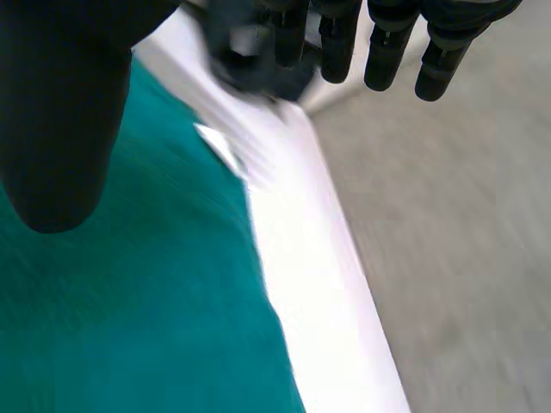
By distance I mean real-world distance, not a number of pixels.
point [470, 240] ↔ point [344, 138] distance ... 36.2 cm.
depth of point [360, 218] ... 72.5 cm.
distance camera to point [470, 240] ... 59.9 cm.
point [529, 243] camera depth ... 55.1 cm.
distance from camera to point [344, 138] ... 82.2 cm.
larger camera distance point [409, 169] or point [354, 353] ... Point [409, 169].
point [424, 111] depth from viewpoint ... 73.7 cm.
